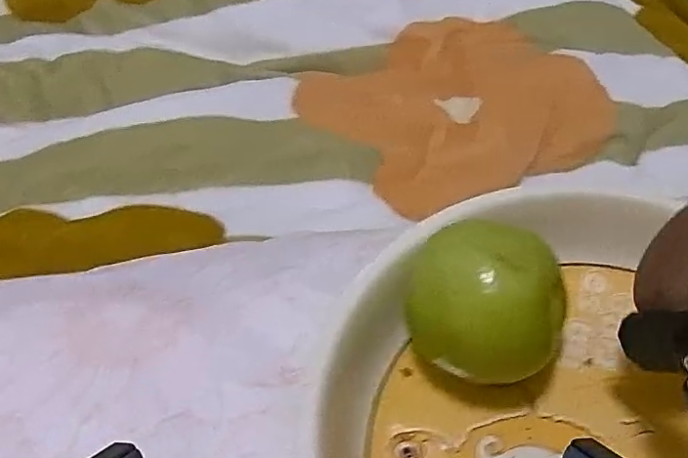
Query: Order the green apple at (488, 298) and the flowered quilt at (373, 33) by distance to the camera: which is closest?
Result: green apple
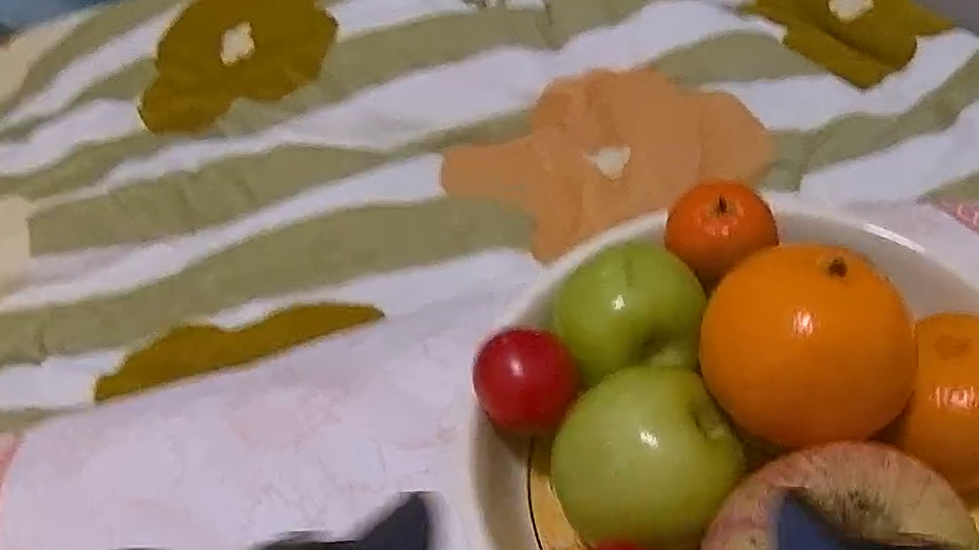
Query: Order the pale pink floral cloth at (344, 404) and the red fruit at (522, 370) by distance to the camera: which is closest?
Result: red fruit
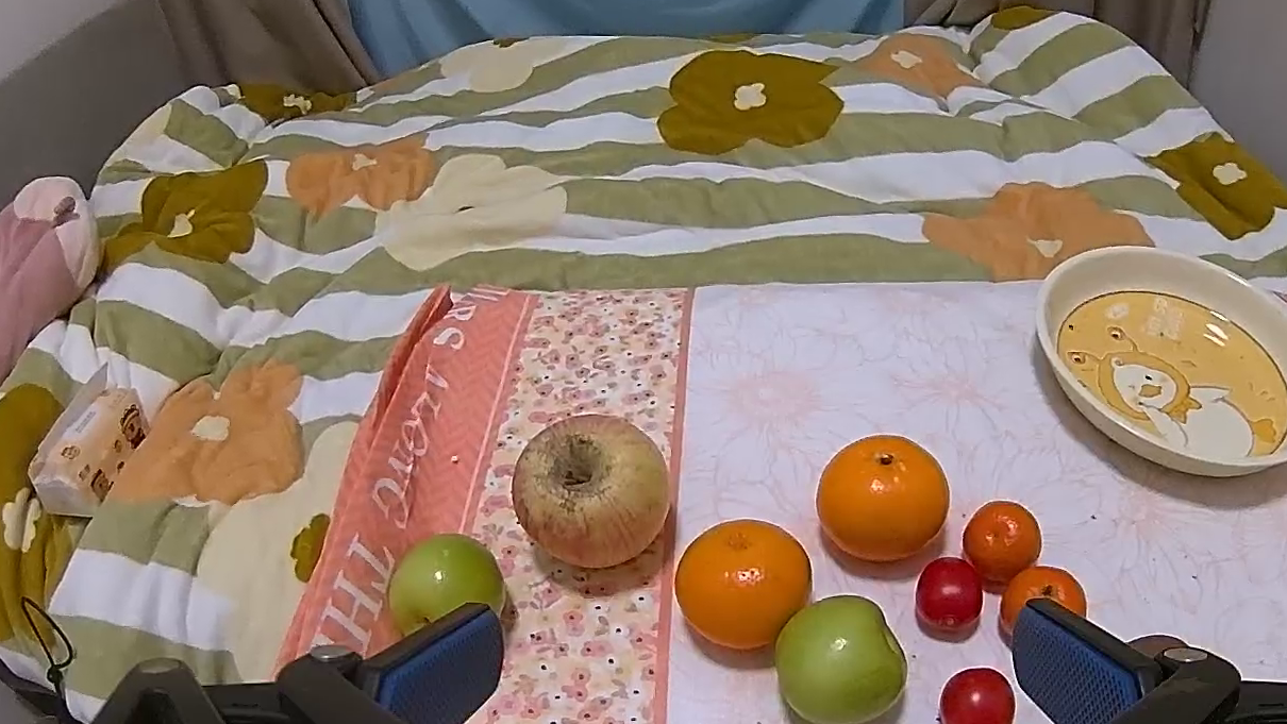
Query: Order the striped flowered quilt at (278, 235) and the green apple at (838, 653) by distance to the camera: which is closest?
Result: green apple
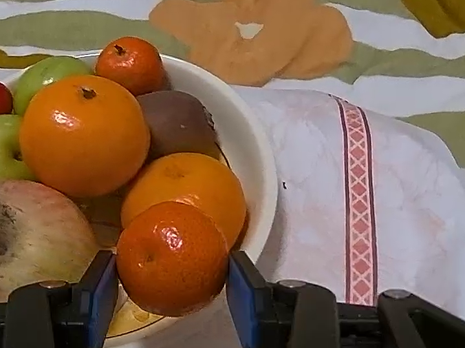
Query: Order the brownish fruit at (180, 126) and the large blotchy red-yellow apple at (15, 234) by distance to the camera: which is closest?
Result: large blotchy red-yellow apple
